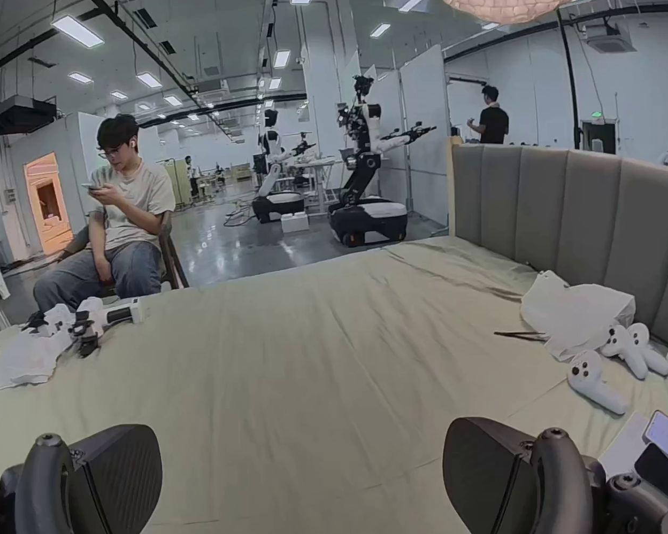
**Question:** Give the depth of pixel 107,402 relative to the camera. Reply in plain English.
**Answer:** Pixel 107,402 sits 0.43 metres from the camera.

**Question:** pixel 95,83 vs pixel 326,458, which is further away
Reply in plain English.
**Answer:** In terms of distance to the camera, between pixel 95,83 and pixel 326,458 the larger belongs to pixel 95,83.

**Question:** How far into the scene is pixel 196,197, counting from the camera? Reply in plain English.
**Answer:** The camera sees pixel 196,197 at a depth of 6.46 metres.

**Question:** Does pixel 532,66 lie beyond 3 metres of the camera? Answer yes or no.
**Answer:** yes

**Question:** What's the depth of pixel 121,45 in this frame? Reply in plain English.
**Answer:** Measured from the camera, pixel 121,45 is 4.32 metres away.

